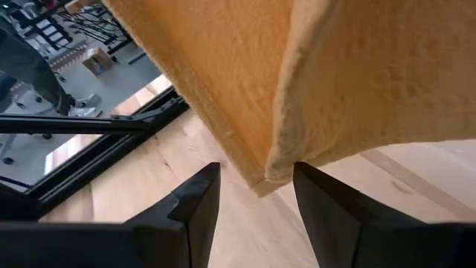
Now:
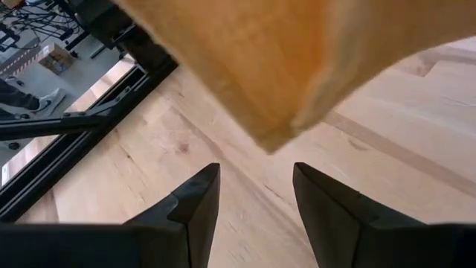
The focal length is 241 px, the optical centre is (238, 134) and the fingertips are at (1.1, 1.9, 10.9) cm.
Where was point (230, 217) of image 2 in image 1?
[263, 239]
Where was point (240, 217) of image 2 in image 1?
[273, 239]
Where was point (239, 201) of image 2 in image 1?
[273, 224]
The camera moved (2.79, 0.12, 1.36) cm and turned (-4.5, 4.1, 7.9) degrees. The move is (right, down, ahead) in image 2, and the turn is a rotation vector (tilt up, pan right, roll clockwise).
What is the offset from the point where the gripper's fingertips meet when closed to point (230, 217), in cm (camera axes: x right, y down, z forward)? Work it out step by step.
Same point in image 1: (263, 239)
Lens distortion: small
With the camera's turn undone = (263, 239) rotated by (4.5, -4.1, -7.9) degrees = (258, 214)
Parallax in x = 258 - 230 = 28 px
Pixels from centre = 258 - 238 = 20 px
Depth = (focal length * move right - pixels from centre * move ahead) / parallax = (241 * 2.79 - 20 * 1.36) / 28 = (672.39 - 27.2) / 28 = 645.19 / 28 = 23.0 cm
Right of the camera = (x - centre x) * depth / focal length = (230 - 238) * 23.0 / 241 = -0.8 cm
Down from the camera = (y - centre y) * depth / focal length = (217 - 134) * 23.0 / 241 = 7.9 cm
Offset = (right, down, depth) - fingertips = (-0.8, 7.9, 23.0) - (1.1, 1.9, 10.9) = (-1.9, 6.0, 12.1) cm
If I closed now, would that point be between the fingertips? no
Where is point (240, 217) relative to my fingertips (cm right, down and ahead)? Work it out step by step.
Same point in image 1: (273, 239)
Lens distortion: small
With the camera's turn undone = (273, 239) rotated by (4.5, -4.1, -7.9) degrees = (267, 212)
Parallax in x = 267 - 240 = 27 px
Pixels from centre = 267 - 238 = 29 px
Depth = (focal length * move right - pixels from centre * move ahead) / parallax = (241 * 2.79 - 29 * 1.36) / 27 = (672.39 - 39.44) / 27 = 632.95 / 27 = 23.4 cm
Right of the camera = (x - centre x) * depth / focal length = (240 - 238) * 23.4 / 241 = 0.2 cm
Down from the camera = (y - centre y) * depth / focal length = (217 - 134) * 23.4 / 241 = 8.1 cm
Offset = (right, down, depth) - fingertips = (0.2, 8.1, 23.4) - (1.1, 1.9, 10.9) = (-0.9, 6.2, 12.5) cm
If I closed now, would that point be between the fingertips? no
